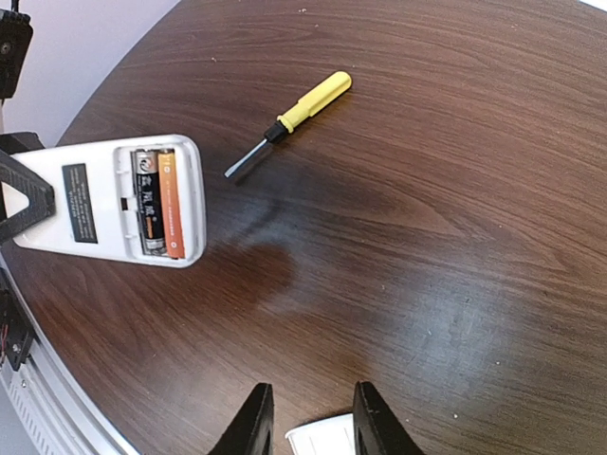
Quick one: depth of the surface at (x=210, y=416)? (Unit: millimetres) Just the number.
200
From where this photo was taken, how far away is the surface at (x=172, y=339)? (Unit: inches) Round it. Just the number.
9
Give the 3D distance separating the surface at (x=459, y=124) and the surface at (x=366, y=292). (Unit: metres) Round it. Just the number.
0.16
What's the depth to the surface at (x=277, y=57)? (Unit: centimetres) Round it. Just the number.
34
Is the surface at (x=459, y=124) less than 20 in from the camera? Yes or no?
Yes.
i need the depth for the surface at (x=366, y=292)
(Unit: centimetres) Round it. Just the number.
21
